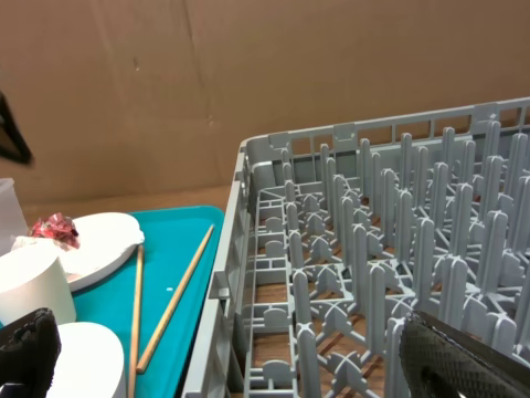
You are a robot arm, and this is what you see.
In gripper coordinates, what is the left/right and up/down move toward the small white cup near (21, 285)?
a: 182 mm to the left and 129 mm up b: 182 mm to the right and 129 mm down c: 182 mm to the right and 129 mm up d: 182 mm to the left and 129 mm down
d
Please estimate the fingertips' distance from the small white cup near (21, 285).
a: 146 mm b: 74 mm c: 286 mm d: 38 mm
c
